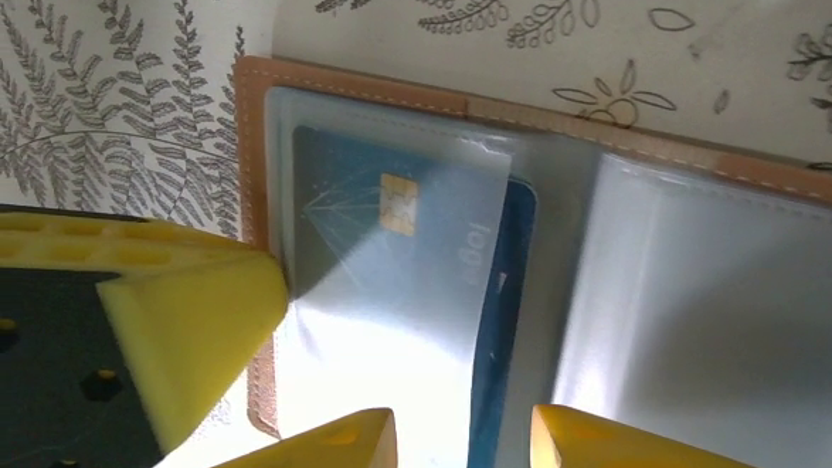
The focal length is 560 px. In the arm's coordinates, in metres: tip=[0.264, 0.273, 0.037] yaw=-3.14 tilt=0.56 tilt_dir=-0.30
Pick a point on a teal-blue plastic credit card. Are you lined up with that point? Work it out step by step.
Teal-blue plastic credit card: pixel (492, 365)
Going straight down, the gripper lands at: (512, 379)
Offset right in the picture ≈ -0.004 m
Offset up in the picture ≈ 0.002 m
Picture right, in the arm's axes = (cos(yaw), sin(yaw)) = (cos(-3.14), sin(-3.14)) = (-1.000, -0.002)
Picture up, in the arm's axes = (-sin(yaw), cos(yaw)) = (0.002, -1.000)
Move = offset right · picture right + offset up · picture up = -0.004 · (-1.000, -0.002) + 0.002 · (0.002, -1.000) = (0.004, -0.002) m
Target = tip + move = (0.264, 0.273) + (0.004, -0.002) = (0.268, 0.271) m
Length of the move = √(0.004² + (-0.002)²) = 0.004 m
Lined up (within 0.02 m)? 0.004 < 0.02, so yes
